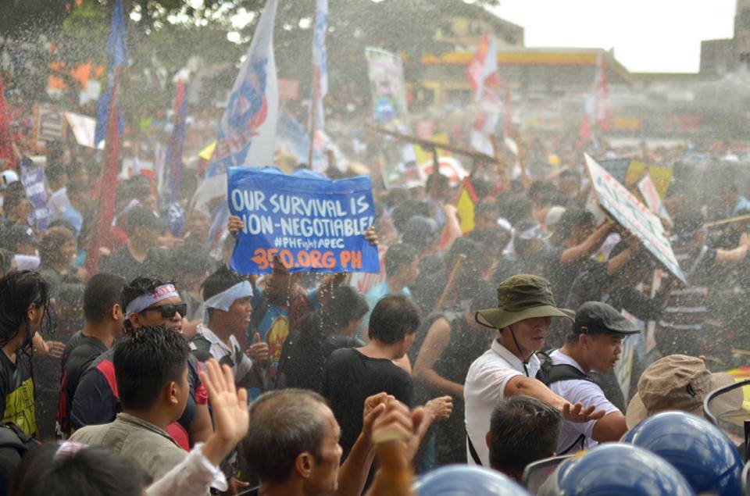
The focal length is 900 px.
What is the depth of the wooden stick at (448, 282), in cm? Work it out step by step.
Edge pixels: (463, 253), (438, 311)
True size: about 40.3 cm
Size in pixels = sqrt((463 - 438)^2 + (311 - 253)^2) = 63 px
Depth = focal length * true size / size in pixels = 900 * 40.3 / 63 = 575.7 cm
